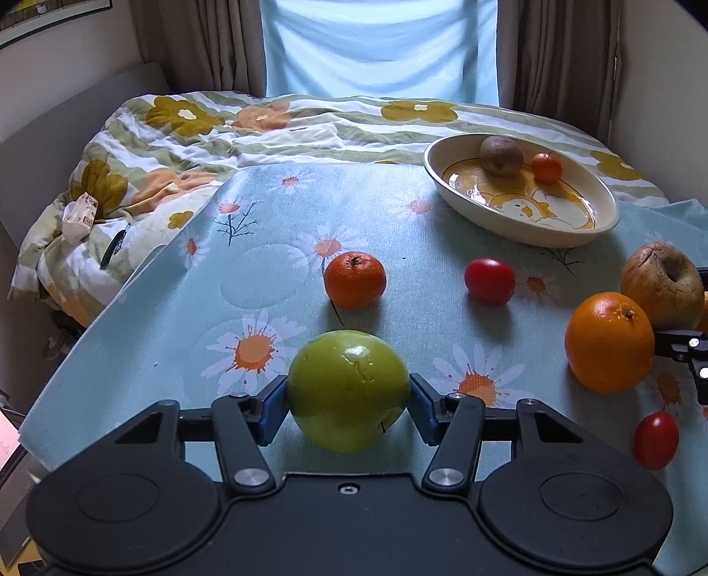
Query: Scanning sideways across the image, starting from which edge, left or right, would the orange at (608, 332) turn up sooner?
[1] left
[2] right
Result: 2
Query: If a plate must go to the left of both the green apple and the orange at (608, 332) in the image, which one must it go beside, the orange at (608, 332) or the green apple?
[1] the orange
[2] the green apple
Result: 2
